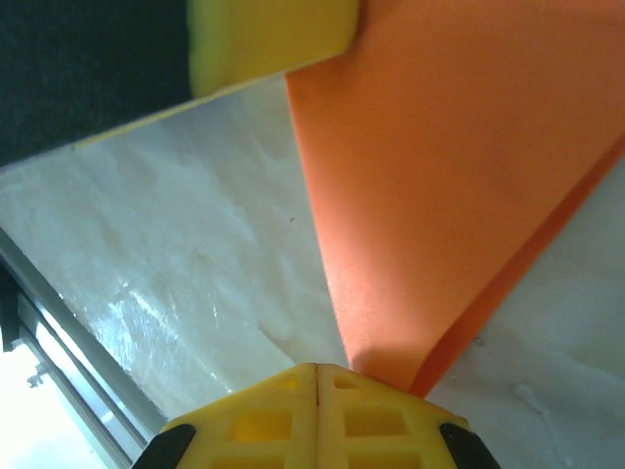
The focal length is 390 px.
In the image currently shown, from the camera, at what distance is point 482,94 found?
0.07 metres

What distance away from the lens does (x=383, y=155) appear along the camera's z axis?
82 millimetres

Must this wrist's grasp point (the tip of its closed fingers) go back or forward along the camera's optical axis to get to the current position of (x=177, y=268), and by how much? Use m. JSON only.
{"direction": "forward", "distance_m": 0.043}

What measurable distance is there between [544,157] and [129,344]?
17.3 cm

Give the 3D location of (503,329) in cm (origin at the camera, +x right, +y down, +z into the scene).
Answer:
(3.9, 1.8, 7.7)

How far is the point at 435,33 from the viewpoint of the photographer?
0.07 m

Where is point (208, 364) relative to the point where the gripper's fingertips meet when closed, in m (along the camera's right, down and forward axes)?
(-0.039, 0.011, 0.047)

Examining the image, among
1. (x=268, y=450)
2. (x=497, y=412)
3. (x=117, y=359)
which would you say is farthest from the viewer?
(x=117, y=359)

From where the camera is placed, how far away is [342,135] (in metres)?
0.09

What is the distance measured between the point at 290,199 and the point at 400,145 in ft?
0.11

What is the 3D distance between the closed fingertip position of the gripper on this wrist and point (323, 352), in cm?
1.4

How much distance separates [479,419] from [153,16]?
0.320 ft

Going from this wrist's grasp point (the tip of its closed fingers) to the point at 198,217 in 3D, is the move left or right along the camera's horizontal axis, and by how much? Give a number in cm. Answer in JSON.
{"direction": "left", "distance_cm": 3.7}

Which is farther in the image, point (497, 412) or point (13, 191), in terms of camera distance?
point (13, 191)

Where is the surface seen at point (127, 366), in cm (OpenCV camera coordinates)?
(-8.7, 6.0, 17.9)

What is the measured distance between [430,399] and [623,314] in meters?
0.04

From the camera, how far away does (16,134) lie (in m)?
0.05

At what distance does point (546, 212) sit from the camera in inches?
2.64

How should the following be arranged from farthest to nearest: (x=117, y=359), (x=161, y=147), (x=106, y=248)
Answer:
(x=117, y=359) → (x=106, y=248) → (x=161, y=147)

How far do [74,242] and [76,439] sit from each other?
0.497 ft

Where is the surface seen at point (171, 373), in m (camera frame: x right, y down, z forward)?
(-0.058, 0.056, 0.158)

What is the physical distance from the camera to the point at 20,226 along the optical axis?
210mm

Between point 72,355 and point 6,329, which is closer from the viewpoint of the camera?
point 72,355

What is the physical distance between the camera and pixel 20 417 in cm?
31.5

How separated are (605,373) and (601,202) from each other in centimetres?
3.2

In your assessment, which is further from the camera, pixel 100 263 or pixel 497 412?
pixel 100 263

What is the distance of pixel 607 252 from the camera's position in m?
0.06
